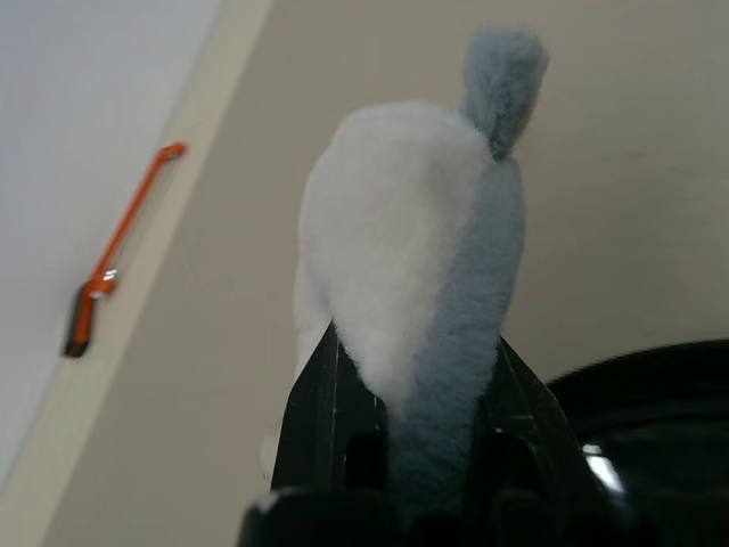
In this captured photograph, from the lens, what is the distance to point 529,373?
0.07 meters

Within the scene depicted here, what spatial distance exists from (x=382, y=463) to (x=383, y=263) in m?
0.03

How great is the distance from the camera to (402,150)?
0.239 feet

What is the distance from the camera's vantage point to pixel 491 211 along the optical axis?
0.223 feet

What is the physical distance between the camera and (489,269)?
0.218ft

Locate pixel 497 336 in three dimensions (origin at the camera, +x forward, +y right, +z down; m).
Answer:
(0.068, 0.020, 0.009)

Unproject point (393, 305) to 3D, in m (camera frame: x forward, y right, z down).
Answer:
(0.067, 0.004, 0.004)

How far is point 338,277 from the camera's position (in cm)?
7.6

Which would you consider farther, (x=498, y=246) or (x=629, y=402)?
(x=629, y=402)

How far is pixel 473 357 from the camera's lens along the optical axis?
0.06m

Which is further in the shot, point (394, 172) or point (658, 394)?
point (658, 394)

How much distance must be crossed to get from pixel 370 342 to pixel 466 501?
0.03m

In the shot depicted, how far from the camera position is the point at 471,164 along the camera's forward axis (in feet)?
0.23

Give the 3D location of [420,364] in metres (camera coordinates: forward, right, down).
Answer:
(0.063, 0.008, 0.012)

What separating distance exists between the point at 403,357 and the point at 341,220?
0.088 ft

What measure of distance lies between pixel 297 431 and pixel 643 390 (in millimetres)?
96

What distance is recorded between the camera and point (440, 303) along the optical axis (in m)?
0.07

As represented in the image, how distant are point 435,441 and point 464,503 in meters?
0.01

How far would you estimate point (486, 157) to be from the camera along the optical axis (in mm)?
71
